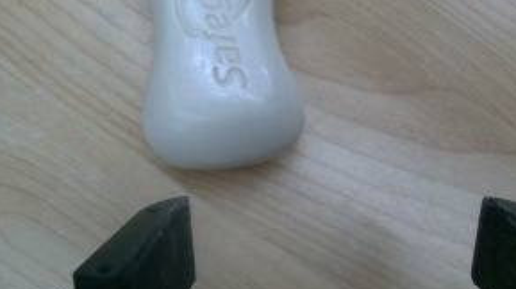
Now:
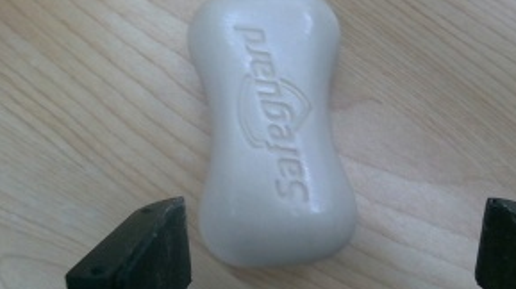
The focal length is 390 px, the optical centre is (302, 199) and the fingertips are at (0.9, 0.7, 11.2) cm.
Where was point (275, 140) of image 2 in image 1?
[212, 29]
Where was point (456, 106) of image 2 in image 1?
[407, 18]
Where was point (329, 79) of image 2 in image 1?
out of view
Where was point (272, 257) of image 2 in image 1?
[215, 151]
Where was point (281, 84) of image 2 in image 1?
out of view
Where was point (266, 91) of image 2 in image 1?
out of view
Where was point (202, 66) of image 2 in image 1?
out of view
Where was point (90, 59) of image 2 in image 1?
out of view
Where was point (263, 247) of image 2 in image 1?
[205, 139]
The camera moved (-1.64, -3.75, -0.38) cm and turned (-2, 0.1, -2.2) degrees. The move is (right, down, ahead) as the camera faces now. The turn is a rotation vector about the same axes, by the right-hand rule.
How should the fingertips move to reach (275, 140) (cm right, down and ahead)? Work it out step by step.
In image 1: (212, 29)
Lens distortion: small
Without the rotation = (212, 29) rotated by (2, -0.1, 2.2) degrees = (217, 9)
Shift in y = 9 - 140 = -131 px
Pixels from centre = 9 - 199 = -190 px
Depth = (focal length * move down - pixels from centre * move ahead) / shift = (390 * (-3.75) - (-190) * (-0.38)) / (-131) = (-1462.5 - 72.2) / (-131) = -1534.7 / (-131) = 11.7 cm
Right of the camera = (x - centre x) * depth / focal length = (275 - 302) * 11.7 / 390 = -0.8 cm
Down from the camera = (y - centre y) * depth / focal length = (140 - 199) * 11.7 / 390 = -1.8 cm
Offset = (right, down, depth) - fingertips = (-0.8, -1.8, 11.7) - (0.9, 0.7, 11.2) = (-1.7, -2.5, 0.5) cm
If I closed now, would that point be between the fingertips? no
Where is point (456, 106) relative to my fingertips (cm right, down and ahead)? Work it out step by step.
In image 1: (407, 18)
Lens distortion: small
Without the rotation = (407, 18) rotated by (2, -0.1, 2.2) degrees = (415, 6)
Shift in y = 6 - 106 = -100 px
Pixels from centre = 6 - 199 = -193 px
Depth = (focal length * move down - pixels from centre * move ahead) / shift = (390 * (-3.75) - (-193) * (-0.38)) / (-100) = (-1462.5 - 73.34) / (-100) = -1535.84 / (-100) = 15.4 cm
Right of the camera = (x - centre x) * depth / focal length = (456 - 302) * 15.4 / 390 = 6.1 cm
Down from the camera = (y - centre y) * depth / focal length = (106 - 199) * 15.4 / 390 = -3.7 cm
Offset = (right, down, depth) - fingertips = (6.1, -3.7, 15.4) - (0.9, 0.7, 11.2) = (5.2, -4.4, 4.2) cm
If I closed now, would that point be between the fingertips? no
